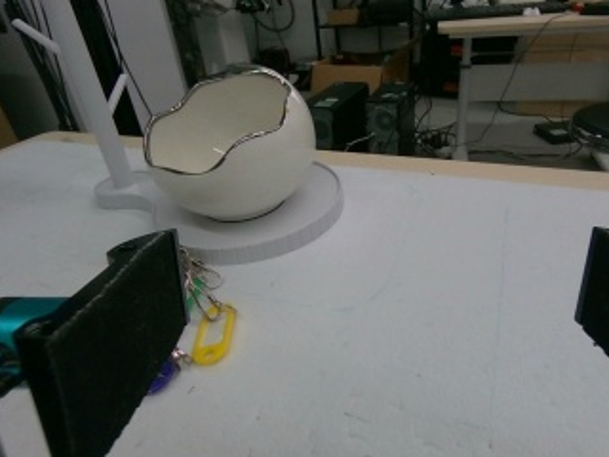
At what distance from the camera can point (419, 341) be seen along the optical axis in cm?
22.9

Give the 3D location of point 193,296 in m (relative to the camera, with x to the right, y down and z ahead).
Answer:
(-0.073, 0.045, 0.282)

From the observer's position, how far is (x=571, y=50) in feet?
5.765

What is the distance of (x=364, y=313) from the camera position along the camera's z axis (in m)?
0.254

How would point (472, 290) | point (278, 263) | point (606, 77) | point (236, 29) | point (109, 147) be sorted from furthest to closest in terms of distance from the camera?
point (236, 29) > point (606, 77) > point (109, 147) > point (278, 263) > point (472, 290)

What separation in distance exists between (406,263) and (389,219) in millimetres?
60

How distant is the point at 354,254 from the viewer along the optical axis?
1.001 ft

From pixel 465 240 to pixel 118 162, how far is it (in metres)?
0.332

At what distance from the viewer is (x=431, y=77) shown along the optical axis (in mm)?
2645

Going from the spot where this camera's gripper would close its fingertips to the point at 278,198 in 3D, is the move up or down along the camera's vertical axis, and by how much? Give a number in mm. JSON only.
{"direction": "up", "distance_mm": 29}

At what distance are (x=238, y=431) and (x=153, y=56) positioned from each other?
2018 mm

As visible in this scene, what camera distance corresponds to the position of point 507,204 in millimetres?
336

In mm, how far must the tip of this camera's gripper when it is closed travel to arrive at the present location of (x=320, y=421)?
122

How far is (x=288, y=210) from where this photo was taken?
0.343 meters

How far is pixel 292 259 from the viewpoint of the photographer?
1.015 feet

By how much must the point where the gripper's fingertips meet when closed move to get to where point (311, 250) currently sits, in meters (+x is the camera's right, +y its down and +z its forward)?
(-0.012, 0.010, 0.206)

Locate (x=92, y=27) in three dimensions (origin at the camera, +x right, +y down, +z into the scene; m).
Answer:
(-0.672, -0.640, 1.364)

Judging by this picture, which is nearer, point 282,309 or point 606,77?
point 282,309

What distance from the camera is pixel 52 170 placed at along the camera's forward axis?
0.529 m

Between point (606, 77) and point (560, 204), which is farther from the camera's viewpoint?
point (606, 77)

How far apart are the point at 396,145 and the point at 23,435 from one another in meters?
1.705

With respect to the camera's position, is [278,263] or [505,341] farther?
[278,263]

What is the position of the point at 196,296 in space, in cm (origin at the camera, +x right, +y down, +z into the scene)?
(-7.1, 4.5, 28.3)

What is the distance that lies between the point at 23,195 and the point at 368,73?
7.106ft

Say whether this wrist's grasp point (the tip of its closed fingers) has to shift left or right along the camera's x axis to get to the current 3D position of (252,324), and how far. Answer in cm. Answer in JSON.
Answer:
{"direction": "left", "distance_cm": 4.9}

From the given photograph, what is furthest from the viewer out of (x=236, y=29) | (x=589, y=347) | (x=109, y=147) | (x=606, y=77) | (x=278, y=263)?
(x=236, y=29)

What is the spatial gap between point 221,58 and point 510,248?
2.702 meters
